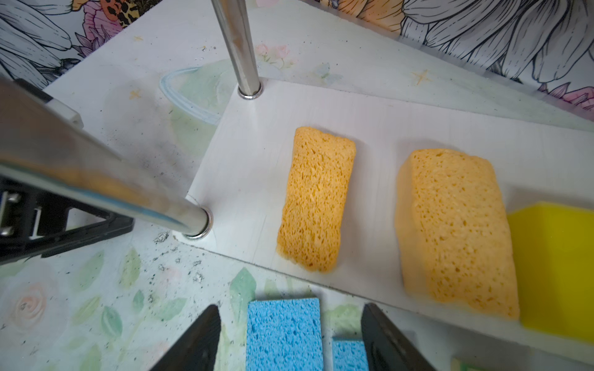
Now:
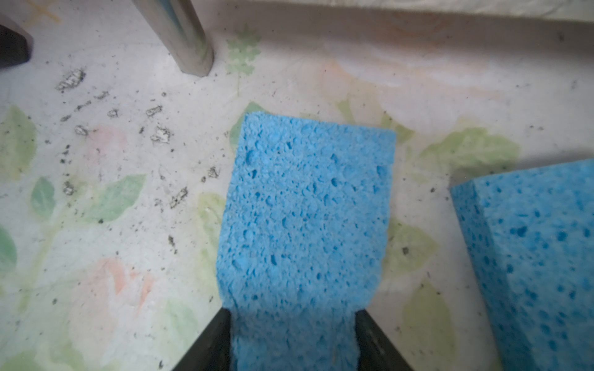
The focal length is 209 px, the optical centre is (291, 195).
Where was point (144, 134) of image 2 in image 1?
[190, 275]
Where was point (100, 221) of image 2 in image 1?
[162, 319]
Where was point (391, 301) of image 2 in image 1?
out of view
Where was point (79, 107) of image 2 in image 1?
[162, 253]
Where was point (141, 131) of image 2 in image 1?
[189, 273]
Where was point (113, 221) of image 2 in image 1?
[167, 321]
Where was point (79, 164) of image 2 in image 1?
[157, 286]
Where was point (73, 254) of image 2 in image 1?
[147, 335]
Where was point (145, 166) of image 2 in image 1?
[187, 294]
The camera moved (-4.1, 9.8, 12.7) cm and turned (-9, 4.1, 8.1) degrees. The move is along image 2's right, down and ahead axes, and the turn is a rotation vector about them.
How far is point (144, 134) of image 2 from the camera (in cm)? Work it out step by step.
Match in image 1: (190, 275)
Lens distortion: small, but non-square pixels can throw off triangulation
Depth by eye: about 11.9 cm
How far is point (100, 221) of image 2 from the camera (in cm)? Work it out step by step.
Match in image 1: (162, 319)
Lens distortion: small, but non-square pixels can throw off triangulation
Depth by eye: about 11.0 cm
